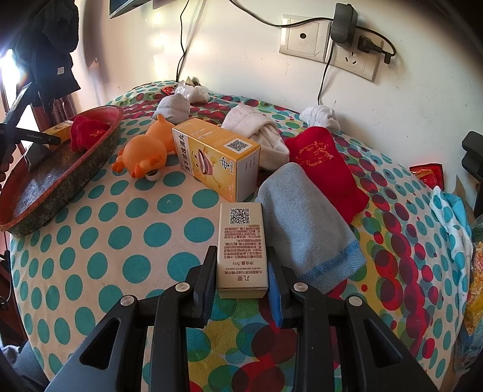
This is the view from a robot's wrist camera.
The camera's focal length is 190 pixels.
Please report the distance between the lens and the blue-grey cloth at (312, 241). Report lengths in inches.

I'd say 4.4 inches.

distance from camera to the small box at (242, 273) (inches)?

Roughly 3.9 inches.

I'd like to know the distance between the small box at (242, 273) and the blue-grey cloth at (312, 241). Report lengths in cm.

Approximately 4.9 centimeters.

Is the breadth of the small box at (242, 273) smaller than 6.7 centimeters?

Yes

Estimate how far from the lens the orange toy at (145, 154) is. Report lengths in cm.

That's 15.6 centimeters.

